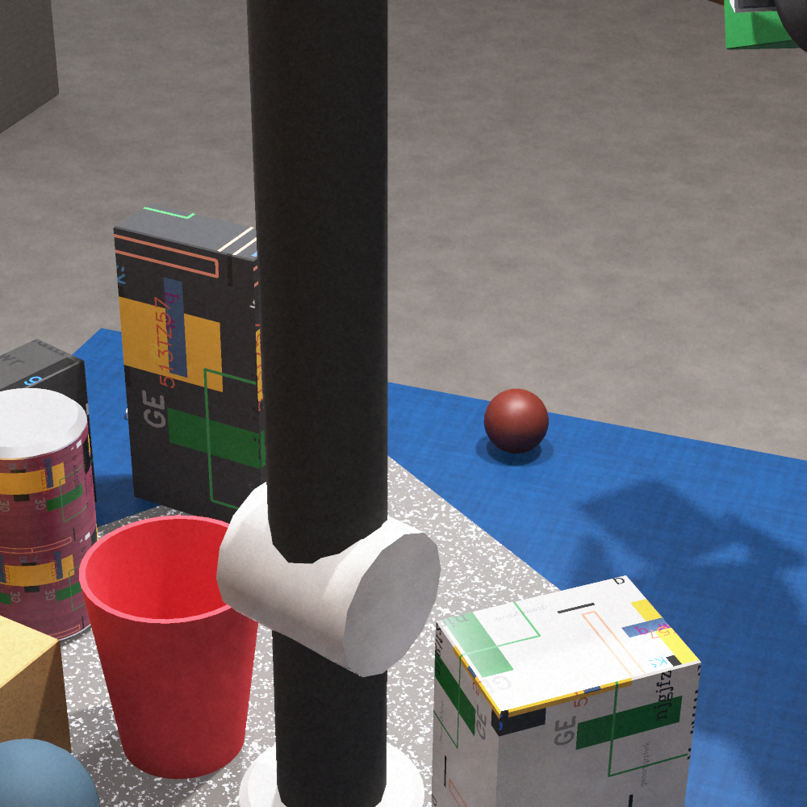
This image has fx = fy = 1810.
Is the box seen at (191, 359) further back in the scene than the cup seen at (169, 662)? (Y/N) Y
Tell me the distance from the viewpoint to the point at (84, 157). I'd estimate 325.8 cm.
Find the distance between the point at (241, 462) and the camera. I'd say 101.4 cm.
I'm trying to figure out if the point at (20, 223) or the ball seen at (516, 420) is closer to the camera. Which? the ball seen at (516, 420)
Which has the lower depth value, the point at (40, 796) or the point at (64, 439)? That would be the point at (40, 796).
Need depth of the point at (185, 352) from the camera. 99.7 cm or so.
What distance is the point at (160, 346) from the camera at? Depth: 100.3 cm.
